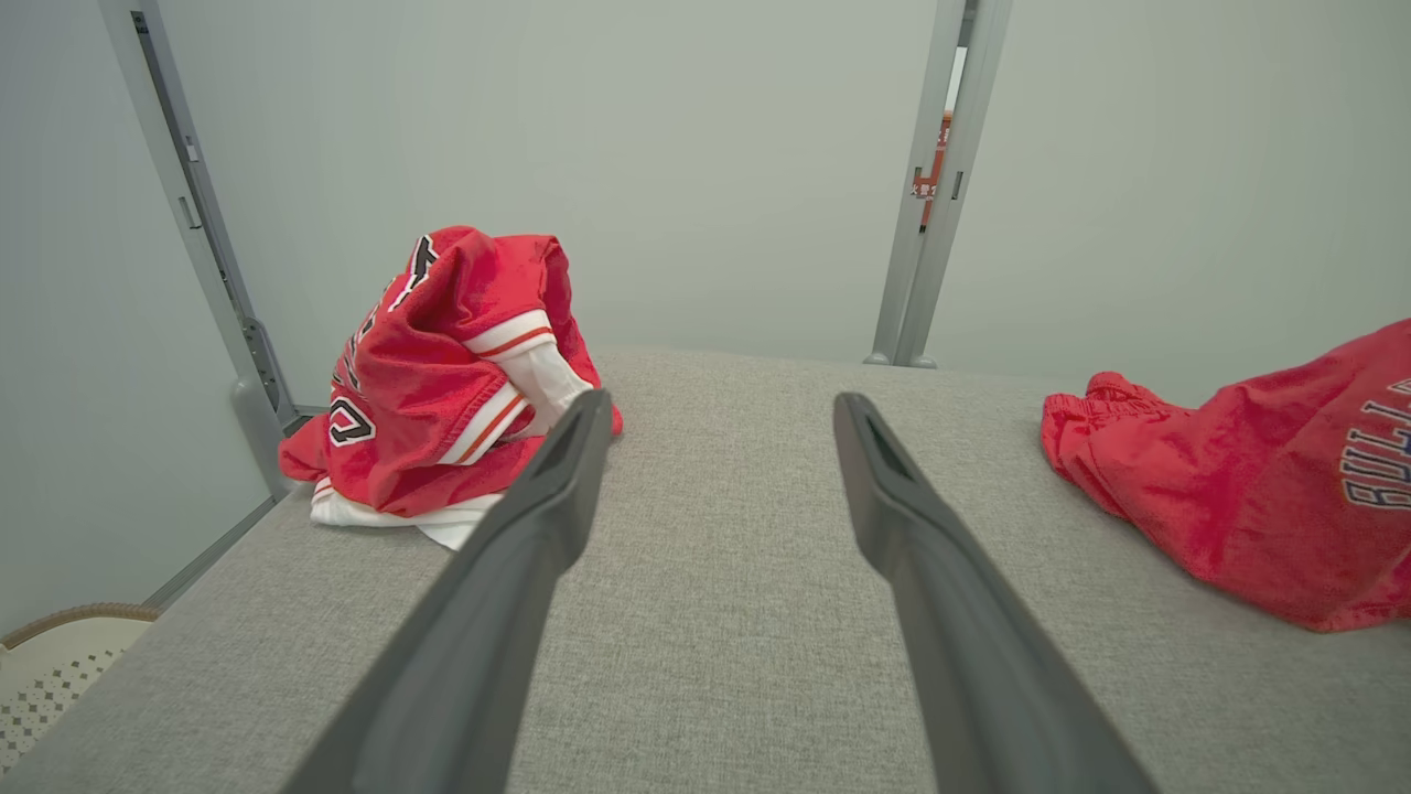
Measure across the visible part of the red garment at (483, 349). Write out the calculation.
Actual span ≈ 18.1 cm
Edge pixels: (371, 508), (558, 244)
Span in the image = √((558 - 371)² + (508 - 244)²) = 324 px
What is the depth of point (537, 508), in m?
0.077
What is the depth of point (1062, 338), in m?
0.766
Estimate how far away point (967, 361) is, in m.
0.796
